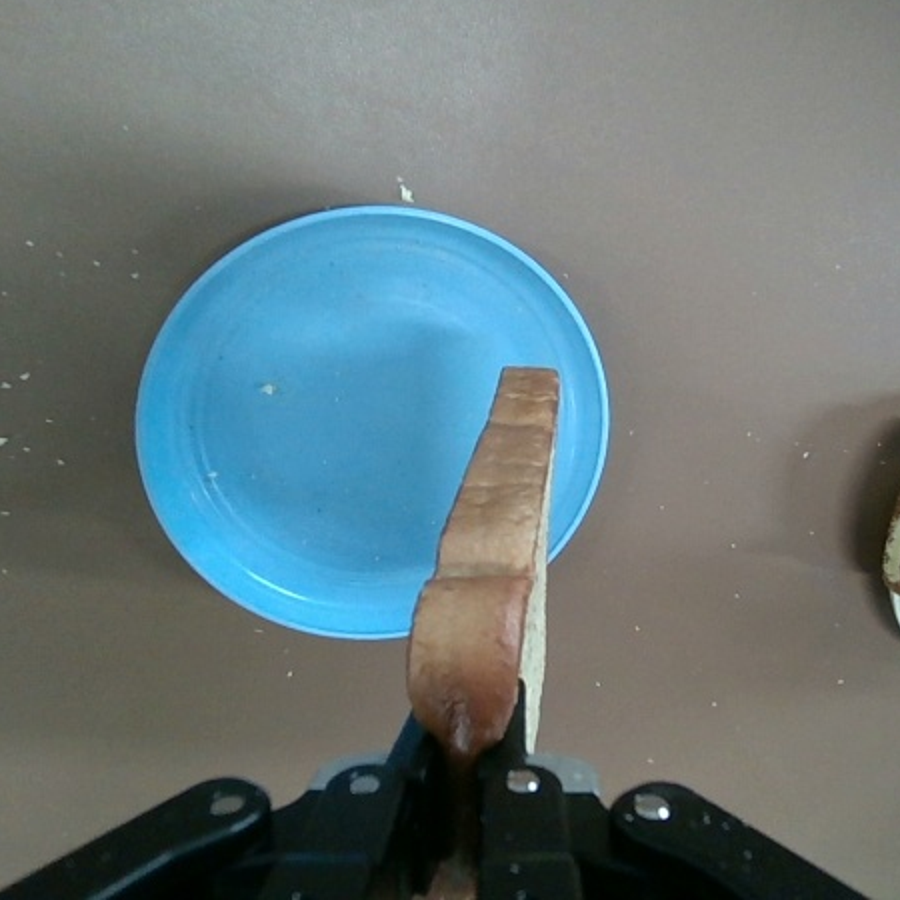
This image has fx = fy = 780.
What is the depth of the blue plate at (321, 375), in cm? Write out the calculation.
Physical size ≈ 19.3 cm
Edges: (163, 523), (575, 306)
Apparent size = √((575 - 163)² + (523 - 306)²) = 466 px
Depth = focal length · physical size / apparent size = 780 · 19.3 / 466 = 32.3 cm
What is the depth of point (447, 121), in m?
0.312
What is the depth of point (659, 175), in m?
0.342
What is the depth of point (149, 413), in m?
0.302
